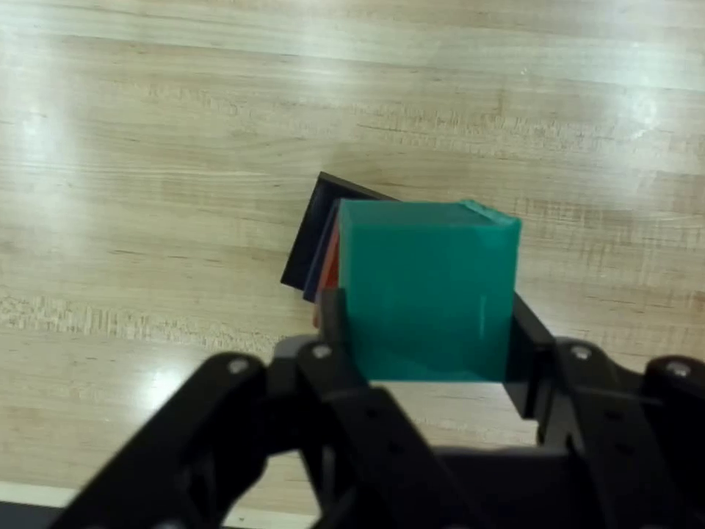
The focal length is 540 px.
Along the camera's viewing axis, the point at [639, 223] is 38.2 centimetres out.
